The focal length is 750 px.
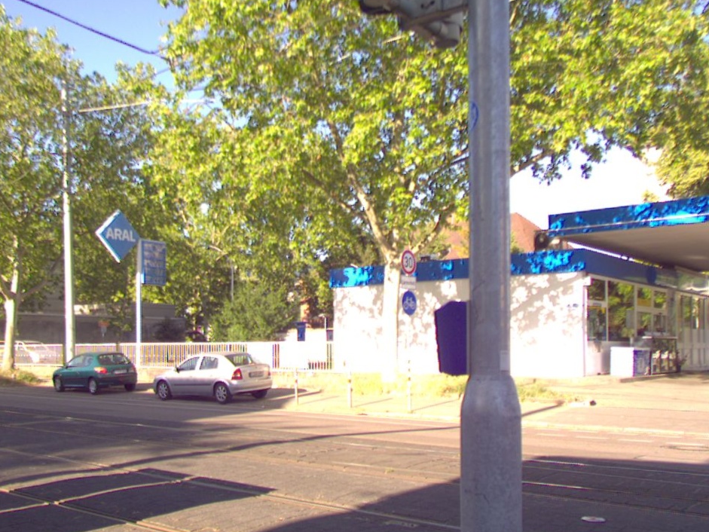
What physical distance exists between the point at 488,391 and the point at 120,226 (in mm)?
17697

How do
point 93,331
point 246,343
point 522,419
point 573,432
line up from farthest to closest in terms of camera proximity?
1. point 93,331
2. point 246,343
3. point 522,419
4. point 573,432

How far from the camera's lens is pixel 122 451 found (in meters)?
9.38

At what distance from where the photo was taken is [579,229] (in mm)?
23495

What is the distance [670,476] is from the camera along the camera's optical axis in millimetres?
7927

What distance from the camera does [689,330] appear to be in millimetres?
33318

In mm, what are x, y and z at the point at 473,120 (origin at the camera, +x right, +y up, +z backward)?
(289, 345, -1934)

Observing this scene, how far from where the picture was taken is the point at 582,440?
40.0 feet

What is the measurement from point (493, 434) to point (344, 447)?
3751 mm

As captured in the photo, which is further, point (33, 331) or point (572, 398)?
point (33, 331)

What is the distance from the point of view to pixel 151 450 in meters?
9.71

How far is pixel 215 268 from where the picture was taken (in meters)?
58.1

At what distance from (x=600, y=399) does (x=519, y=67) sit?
18160mm

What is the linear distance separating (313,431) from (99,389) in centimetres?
1464

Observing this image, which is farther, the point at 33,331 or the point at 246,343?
the point at 33,331

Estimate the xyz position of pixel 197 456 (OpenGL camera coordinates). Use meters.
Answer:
(-1.96, -2.30, -9.08)

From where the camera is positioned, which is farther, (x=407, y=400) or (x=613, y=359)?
(x=613, y=359)

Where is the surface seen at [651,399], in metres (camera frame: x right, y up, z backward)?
(7.14, -3.16, -18.71)

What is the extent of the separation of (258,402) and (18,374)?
14.5 meters

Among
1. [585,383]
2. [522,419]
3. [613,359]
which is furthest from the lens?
[613,359]

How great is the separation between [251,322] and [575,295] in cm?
1406

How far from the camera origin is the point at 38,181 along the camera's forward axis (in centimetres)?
3171

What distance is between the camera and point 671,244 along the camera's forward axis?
87.1 feet
